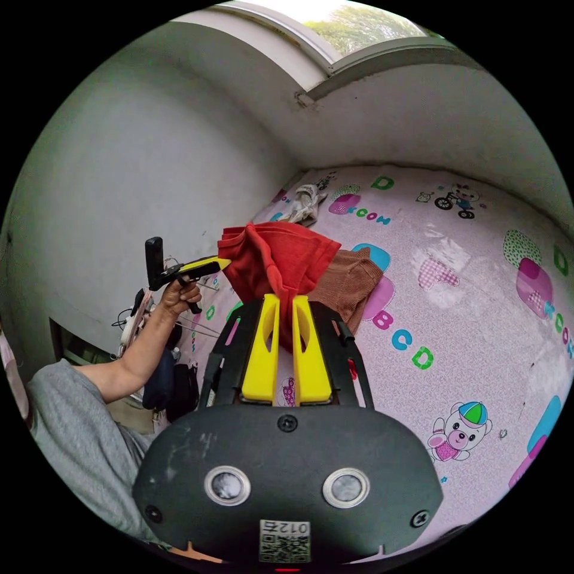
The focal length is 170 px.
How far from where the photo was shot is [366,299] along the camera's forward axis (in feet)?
1.11

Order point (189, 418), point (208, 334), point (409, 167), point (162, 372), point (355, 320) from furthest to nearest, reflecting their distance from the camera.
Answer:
1. point (208, 334)
2. point (162, 372)
3. point (409, 167)
4. point (355, 320)
5. point (189, 418)

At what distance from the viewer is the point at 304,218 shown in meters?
0.60

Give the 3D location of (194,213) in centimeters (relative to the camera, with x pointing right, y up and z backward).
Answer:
(-56.8, 47.1, -85.2)

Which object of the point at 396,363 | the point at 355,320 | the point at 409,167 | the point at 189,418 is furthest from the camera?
the point at 409,167

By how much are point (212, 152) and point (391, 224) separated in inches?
39.89

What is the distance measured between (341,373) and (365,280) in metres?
0.32

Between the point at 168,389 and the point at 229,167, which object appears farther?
the point at 229,167

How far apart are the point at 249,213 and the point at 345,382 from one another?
1117 mm

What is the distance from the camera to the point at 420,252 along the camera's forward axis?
0.31m

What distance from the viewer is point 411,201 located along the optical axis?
0.37 meters

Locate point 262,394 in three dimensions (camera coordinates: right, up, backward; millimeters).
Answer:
(-10, -40, -57)

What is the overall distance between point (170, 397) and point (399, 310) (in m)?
0.81

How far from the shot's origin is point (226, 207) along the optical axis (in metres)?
0.92

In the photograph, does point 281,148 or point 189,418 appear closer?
point 189,418

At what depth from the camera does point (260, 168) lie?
876mm

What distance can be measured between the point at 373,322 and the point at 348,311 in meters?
0.06

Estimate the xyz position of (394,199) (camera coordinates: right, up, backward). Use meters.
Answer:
(0.335, 0.290, -0.415)

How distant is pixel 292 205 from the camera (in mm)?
750

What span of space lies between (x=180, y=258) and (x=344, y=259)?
3.263 feet

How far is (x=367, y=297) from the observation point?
1.137ft

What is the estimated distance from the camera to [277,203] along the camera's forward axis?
922 mm

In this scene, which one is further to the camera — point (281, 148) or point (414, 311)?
point (281, 148)
